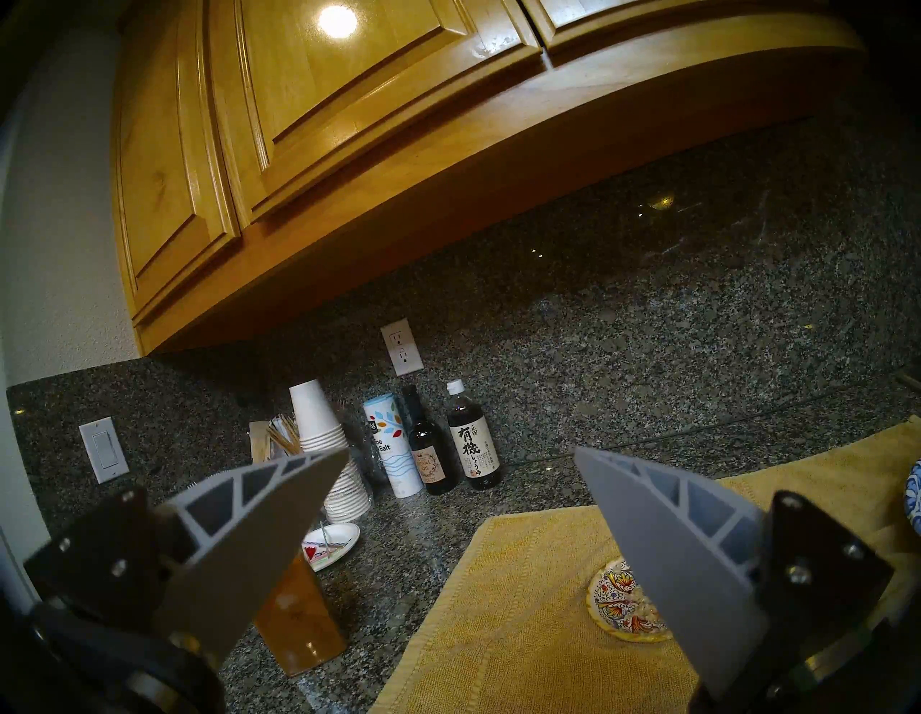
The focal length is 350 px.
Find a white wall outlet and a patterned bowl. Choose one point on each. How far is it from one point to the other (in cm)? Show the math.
White wall outlet: pixel (398, 338), depth: about 73.6 cm
Patterned bowl: pixel (621, 611), depth: about 27.2 cm
Gap in the image plane: about 37.7 cm
Depth gap = 73.6 - 27.2 = 46.4 cm
Distance = sqrt(gap in the image plane^2 + depth gap^2) = sqrt(37.7^2 + 46.4^2) = 59.8 cm
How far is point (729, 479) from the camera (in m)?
0.398
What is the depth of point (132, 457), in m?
0.576
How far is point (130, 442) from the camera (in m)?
0.579
